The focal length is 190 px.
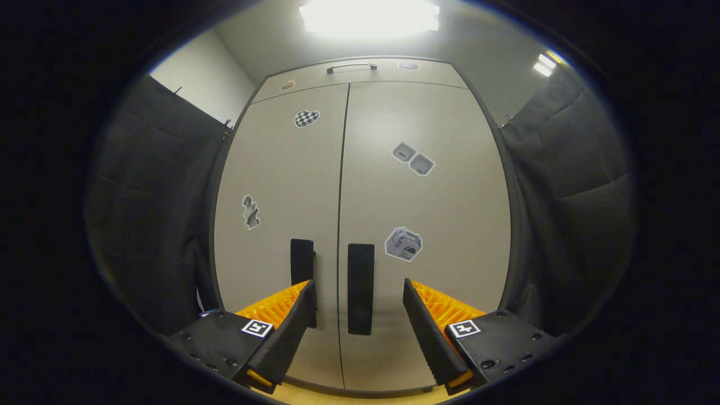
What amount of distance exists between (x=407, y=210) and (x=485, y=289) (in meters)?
0.178

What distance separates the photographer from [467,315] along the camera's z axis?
7.6 centimetres

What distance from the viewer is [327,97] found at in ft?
0.920

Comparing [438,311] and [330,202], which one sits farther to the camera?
[330,202]

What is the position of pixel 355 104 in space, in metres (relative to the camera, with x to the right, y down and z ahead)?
(-0.010, -0.203, 0.268)

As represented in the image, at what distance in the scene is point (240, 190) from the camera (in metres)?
0.261

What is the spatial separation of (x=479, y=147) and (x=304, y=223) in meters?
0.295

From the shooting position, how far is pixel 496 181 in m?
0.209

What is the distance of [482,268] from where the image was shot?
193mm

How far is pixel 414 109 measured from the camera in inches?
9.92

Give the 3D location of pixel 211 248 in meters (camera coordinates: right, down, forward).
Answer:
(-0.291, 0.092, 0.251)

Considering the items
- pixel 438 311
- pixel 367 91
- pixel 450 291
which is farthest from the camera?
pixel 367 91

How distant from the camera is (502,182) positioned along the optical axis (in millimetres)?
207

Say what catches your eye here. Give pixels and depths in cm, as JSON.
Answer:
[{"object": "shoe cabinet", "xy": [360, 197], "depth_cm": 23.4}]

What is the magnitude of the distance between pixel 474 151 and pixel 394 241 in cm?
19.5

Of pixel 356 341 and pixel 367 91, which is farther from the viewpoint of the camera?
pixel 367 91

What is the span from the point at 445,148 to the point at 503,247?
18.5 cm

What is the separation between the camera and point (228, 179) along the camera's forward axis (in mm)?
270
